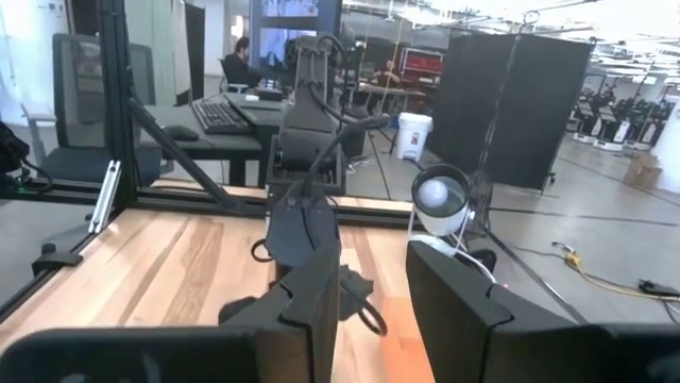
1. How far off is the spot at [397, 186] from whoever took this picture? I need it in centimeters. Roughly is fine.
I'd say 365 centimeters.
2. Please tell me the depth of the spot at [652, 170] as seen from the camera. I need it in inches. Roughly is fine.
Approximately 181 inches.
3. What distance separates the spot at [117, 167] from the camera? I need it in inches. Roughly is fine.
Approximately 27 inches.
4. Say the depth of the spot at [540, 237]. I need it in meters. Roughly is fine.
About 3.01 meters.
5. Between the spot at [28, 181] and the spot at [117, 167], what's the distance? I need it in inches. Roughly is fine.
approx 9 inches
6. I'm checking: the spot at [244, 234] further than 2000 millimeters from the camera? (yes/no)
no
